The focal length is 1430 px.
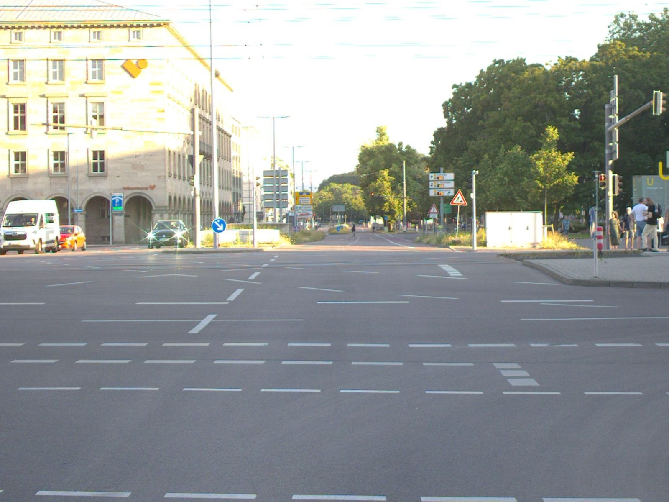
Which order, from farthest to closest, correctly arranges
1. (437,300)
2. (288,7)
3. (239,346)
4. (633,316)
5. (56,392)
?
(288,7) > (437,300) > (633,316) > (239,346) > (56,392)

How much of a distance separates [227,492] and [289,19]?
31.7 meters

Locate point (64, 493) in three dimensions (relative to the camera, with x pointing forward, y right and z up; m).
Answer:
(8.04, -1.51, -1.34)

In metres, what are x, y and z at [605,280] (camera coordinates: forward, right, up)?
(25.96, 4.93, -0.53)

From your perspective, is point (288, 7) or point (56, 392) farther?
point (288, 7)

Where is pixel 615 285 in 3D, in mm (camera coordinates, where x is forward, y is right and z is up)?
(25713, 5057, -608)

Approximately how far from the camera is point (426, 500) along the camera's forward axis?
793 centimetres

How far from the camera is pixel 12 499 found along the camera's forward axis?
25.6 feet

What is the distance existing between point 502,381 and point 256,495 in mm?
5580

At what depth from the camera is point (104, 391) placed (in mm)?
12236

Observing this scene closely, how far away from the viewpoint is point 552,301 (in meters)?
22.8

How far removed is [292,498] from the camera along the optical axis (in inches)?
313

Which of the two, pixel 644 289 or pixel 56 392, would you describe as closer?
pixel 56 392

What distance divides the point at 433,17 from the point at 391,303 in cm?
1805

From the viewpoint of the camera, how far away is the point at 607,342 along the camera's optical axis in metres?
16.7

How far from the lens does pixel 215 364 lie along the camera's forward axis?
14557 millimetres

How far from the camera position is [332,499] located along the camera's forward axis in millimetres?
7935

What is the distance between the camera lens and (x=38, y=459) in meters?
9.10

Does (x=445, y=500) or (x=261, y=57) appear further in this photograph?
(x=261, y=57)

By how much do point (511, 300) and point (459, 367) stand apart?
8.75 m

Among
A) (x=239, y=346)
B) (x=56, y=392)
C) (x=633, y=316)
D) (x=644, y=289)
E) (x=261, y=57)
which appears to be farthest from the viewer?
(x=261, y=57)

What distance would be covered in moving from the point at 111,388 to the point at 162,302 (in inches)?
427

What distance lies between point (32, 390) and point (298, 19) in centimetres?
2758
